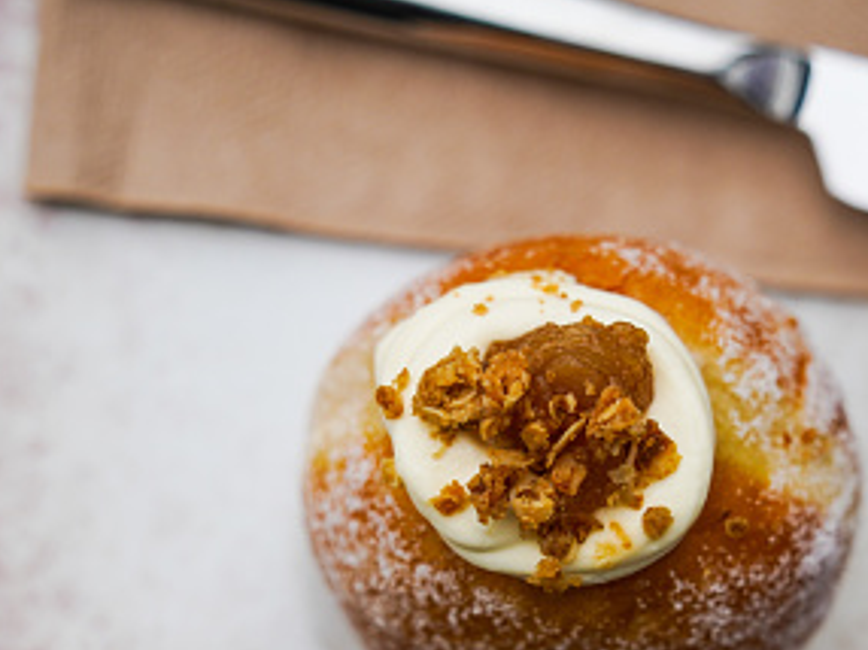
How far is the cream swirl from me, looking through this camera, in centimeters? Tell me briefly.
26.3 centimetres or so.
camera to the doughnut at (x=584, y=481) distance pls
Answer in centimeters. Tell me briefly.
It's 26.1 centimetres away.
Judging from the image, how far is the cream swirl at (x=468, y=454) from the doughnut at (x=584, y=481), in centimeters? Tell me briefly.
The distance is about 1.6 centimetres.
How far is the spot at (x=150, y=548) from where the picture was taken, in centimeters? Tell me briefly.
33.2 centimetres, roughly.
